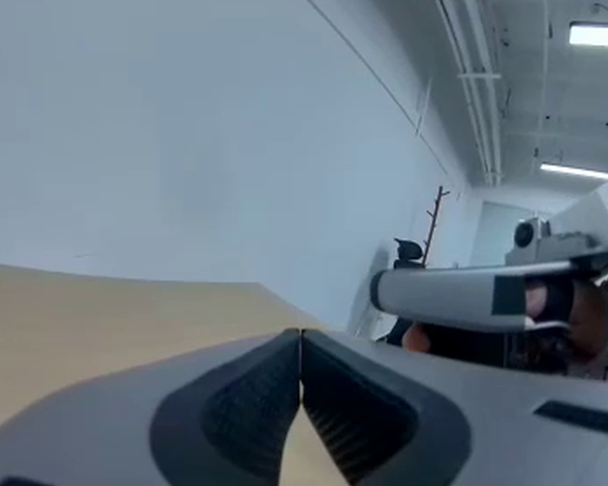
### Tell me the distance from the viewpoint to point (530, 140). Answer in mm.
Approximately 3499 millimetres.

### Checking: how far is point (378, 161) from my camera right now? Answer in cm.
I'd say 170 centimetres.

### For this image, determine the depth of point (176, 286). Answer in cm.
Somewhere near 86 centimetres.

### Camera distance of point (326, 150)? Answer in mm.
That's 1284 millimetres.

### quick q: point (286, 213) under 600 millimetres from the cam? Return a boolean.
false

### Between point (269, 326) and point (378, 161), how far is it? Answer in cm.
The distance is about 136 centimetres.

